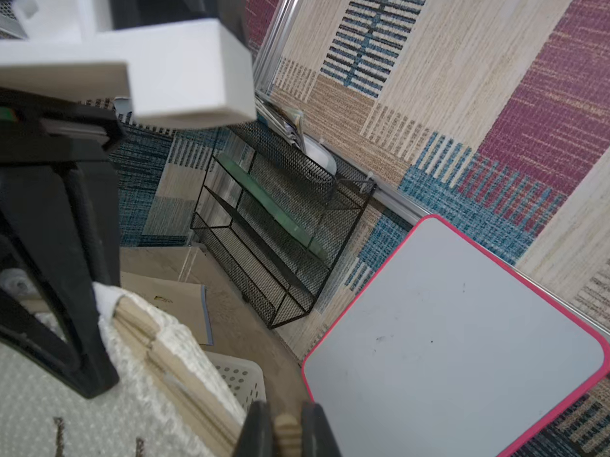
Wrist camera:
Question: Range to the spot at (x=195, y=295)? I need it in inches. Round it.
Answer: 28in.

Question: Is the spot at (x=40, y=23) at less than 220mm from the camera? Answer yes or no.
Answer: yes

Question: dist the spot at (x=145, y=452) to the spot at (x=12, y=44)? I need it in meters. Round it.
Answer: Roughly 0.14m in a straight line.

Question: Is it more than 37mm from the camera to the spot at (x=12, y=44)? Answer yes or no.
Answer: yes

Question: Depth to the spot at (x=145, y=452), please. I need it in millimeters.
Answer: It's 125mm away.

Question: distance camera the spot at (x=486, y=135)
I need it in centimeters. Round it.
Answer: It's roughly 52cm from the lens.

